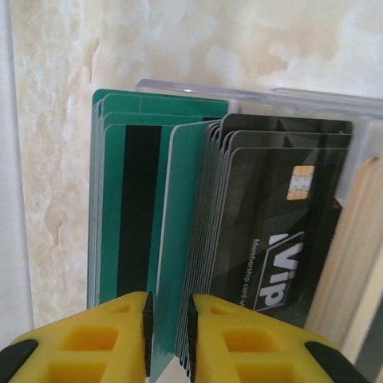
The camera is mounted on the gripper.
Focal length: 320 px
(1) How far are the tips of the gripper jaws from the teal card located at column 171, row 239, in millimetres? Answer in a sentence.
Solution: From the end effector fingertips to the teal card located at column 171, row 239 it is 22 millimeters.
